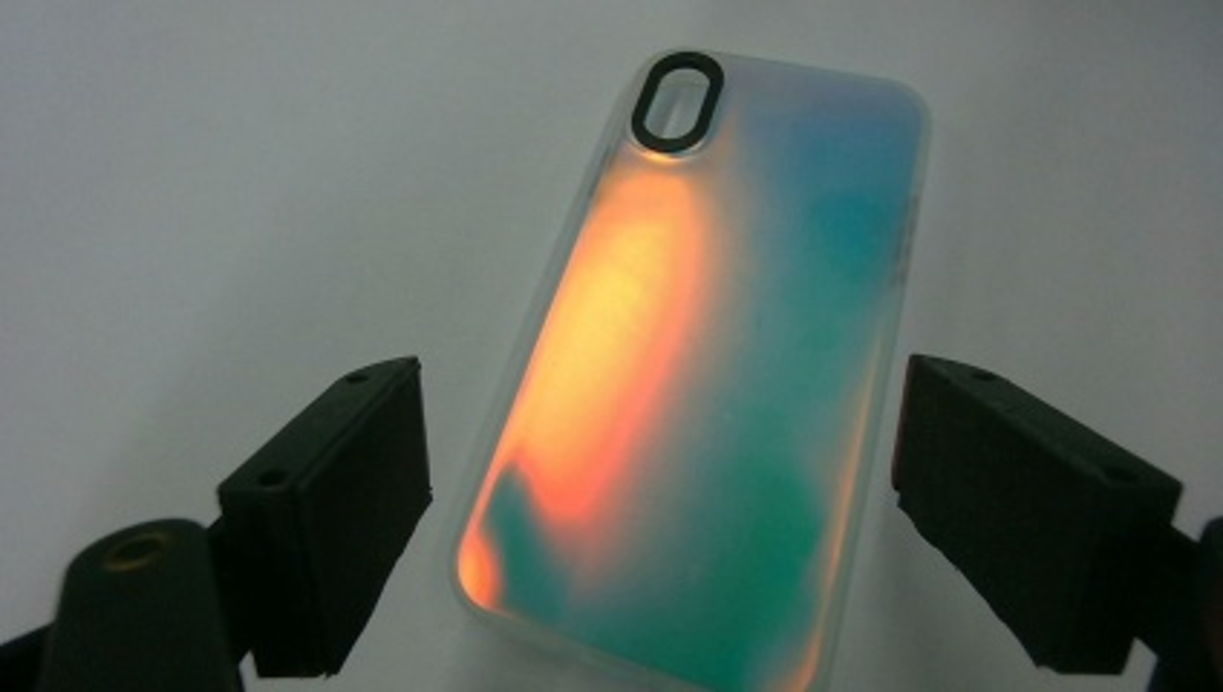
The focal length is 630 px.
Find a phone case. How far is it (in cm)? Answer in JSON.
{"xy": [656, 540], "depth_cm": 13.2}
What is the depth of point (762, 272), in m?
0.15
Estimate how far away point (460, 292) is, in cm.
15.7
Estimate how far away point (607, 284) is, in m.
0.15
